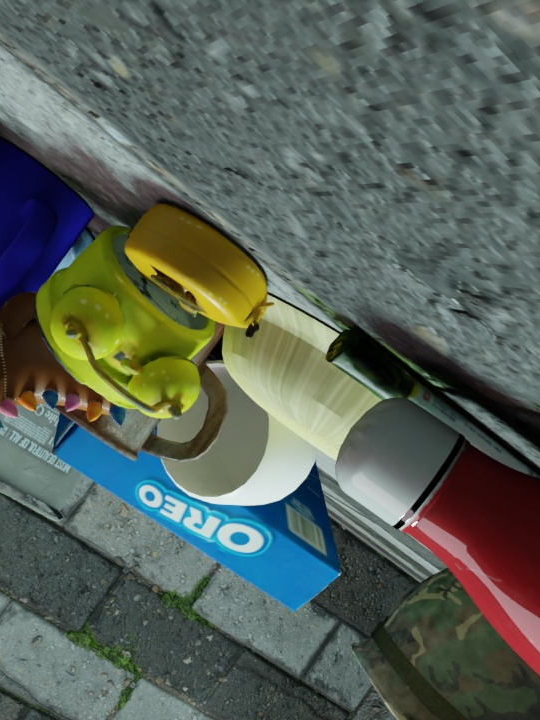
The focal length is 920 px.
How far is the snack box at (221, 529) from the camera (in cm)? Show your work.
Edge pixels: (61, 416), (324, 588)
Actual span ≈ 25.2 cm
Span in pixels = √((324 − 61)² + (588 − 416)²) = 314 px
Distance = focal length × actual span / span in pixels = 920 × 25.2 / 314 = 73.8 cm
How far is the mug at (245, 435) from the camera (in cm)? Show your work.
Edge pixels: (208, 362), (314, 461)
Actual span ≈ 9.7 cm
Span in pixels = √((314 − 208)² + (461 − 362)²) = 145 px
Distance = focal length × actual span / span in pixels = 920 × 9.7 / 145 = 61.5 cm
